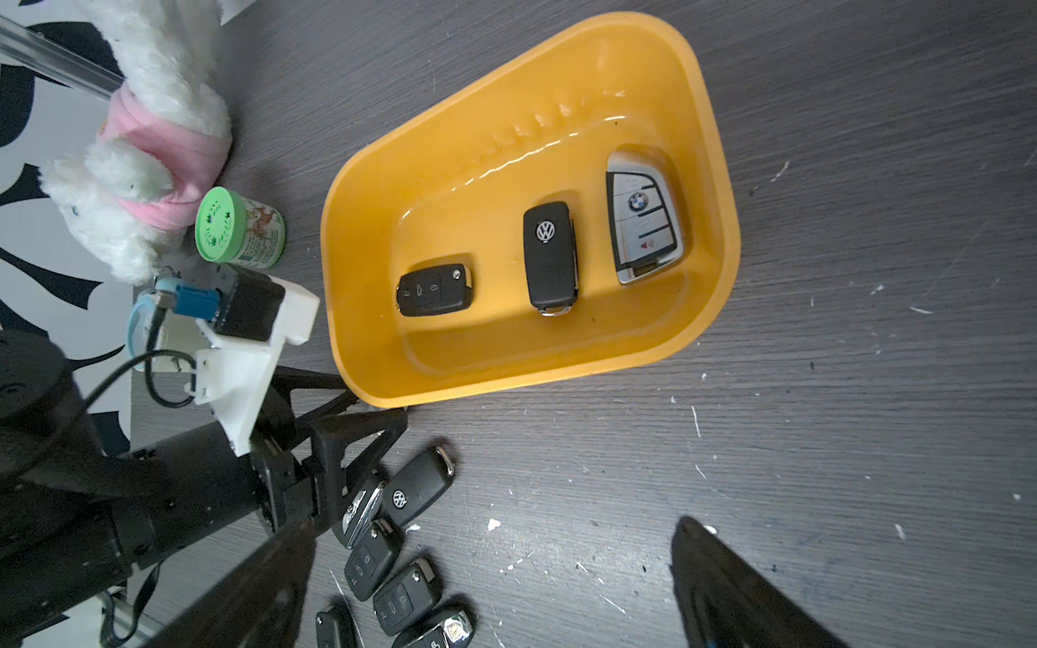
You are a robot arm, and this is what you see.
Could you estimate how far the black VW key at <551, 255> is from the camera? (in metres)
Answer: 0.234 metres.
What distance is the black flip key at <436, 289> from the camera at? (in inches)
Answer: Close to 10.7 inches.
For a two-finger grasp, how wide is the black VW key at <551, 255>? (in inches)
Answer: roughly 1.3 inches
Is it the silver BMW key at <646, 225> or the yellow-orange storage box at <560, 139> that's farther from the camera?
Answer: The yellow-orange storage box is deeper.
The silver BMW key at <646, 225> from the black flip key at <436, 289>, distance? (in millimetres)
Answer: approx 149 millimetres
